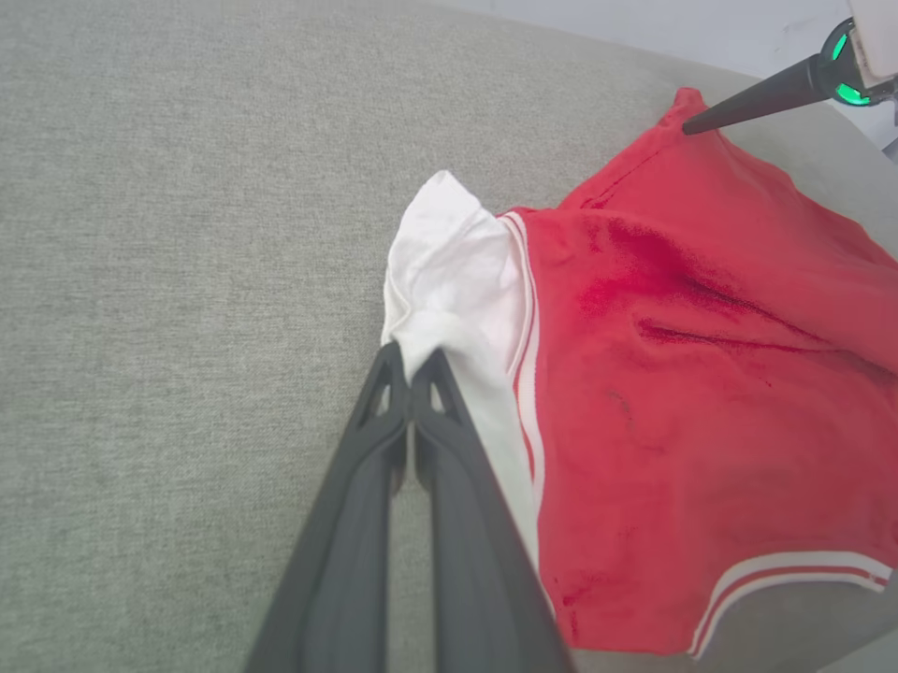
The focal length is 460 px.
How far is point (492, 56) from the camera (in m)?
0.338
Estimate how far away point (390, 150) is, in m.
0.247
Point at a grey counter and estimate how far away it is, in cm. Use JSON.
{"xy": [65, 281], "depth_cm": 16.9}
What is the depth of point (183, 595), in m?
0.141
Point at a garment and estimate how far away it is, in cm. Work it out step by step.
Pixel: (719, 393)
Endpoints: (597, 173), (850, 584)
Apparent size = sqrt((850 - 597)^2 + (584 - 173)^2) = 483 px
Actual size ≈ 24.5 cm
Distance from the camera = focal length * actual size / apparent size = 460 * 24.5 / 483 = 23.3 cm
